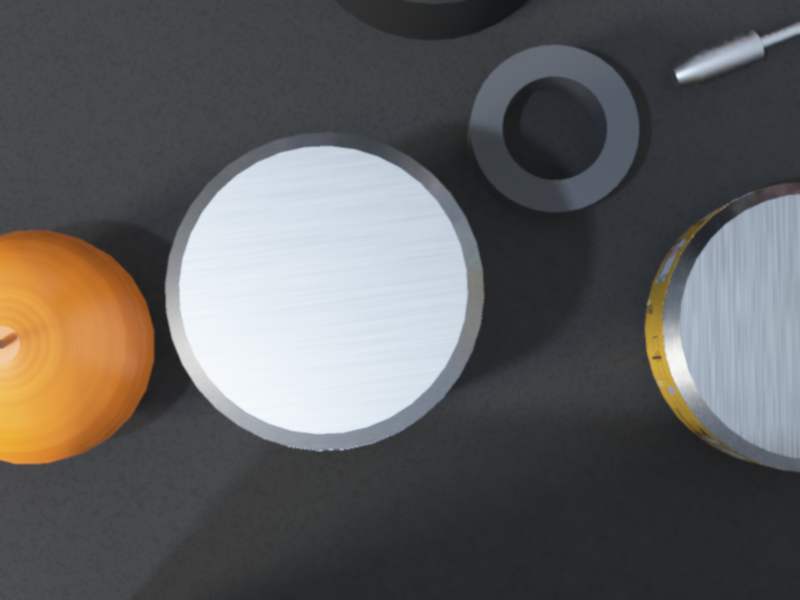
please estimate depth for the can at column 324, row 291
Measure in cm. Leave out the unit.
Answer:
28.4
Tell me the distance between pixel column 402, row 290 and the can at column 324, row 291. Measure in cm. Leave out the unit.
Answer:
1.8
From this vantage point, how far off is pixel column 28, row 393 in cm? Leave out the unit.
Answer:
33.3
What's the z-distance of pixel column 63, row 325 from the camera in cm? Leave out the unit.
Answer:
33.4
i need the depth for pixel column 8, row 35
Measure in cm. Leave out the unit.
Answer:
39.9
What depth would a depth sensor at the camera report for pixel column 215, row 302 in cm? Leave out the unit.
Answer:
28.4
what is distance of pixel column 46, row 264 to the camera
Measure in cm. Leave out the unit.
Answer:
34.0
